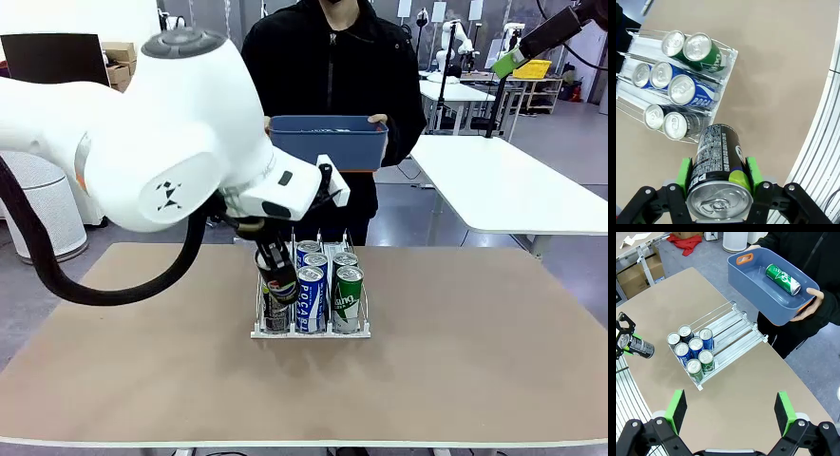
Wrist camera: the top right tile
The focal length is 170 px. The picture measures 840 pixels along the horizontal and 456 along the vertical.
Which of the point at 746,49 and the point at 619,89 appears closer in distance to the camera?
the point at 746,49

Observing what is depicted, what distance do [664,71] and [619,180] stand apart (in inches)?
19.36

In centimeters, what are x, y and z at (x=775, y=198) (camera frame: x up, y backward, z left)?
(-5.7, -9.8, -3.2)

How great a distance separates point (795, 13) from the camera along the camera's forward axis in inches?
14.03

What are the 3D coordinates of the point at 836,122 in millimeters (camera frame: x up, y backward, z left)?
(-34, -450, -341)

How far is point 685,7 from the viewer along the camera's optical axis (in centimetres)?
43.2

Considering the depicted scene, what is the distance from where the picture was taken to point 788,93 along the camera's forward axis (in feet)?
1.200

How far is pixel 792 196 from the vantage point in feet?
0.300

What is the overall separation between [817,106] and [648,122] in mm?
370

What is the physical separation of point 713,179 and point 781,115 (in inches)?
11.79

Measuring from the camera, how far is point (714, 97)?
368 millimetres

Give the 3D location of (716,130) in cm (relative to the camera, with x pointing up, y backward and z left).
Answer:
(-1.9, -17.5, 1.2)

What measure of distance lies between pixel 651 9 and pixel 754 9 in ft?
1.186

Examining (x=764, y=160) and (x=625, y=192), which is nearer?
(x=764, y=160)

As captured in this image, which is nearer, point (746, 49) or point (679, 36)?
point (679, 36)

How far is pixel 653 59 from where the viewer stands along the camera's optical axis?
45.1cm

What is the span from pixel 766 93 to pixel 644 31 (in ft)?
1.440

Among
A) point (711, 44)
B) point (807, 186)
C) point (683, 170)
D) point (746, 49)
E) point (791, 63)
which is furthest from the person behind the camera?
point (807, 186)

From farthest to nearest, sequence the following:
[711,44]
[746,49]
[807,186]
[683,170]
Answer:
[807,186], [746,49], [711,44], [683,170]

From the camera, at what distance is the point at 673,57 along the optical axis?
0.285 meters

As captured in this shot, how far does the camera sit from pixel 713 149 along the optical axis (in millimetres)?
139

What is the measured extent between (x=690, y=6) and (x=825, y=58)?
1.316 feet

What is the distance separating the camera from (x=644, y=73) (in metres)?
0.298
